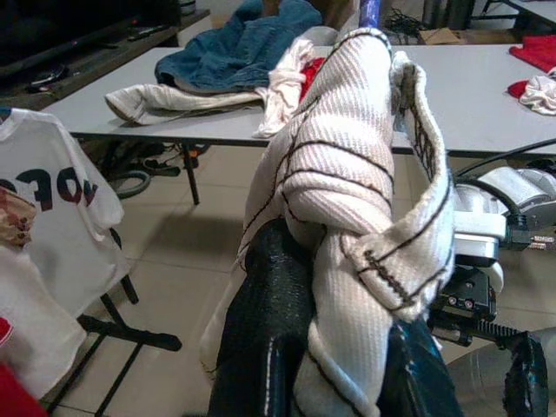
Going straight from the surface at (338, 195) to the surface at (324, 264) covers 0.5 inches.
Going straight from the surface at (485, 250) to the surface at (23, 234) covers 26.9 inches.
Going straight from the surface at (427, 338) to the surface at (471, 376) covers 18.2 inches.
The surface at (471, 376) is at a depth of 17.0 inches.
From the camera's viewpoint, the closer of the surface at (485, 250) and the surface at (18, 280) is the surface at (485, 250).
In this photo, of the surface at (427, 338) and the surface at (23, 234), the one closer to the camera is the surface at (427, 338).
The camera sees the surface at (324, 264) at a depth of 2.5 inches.
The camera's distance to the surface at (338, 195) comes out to 2.5 inches.
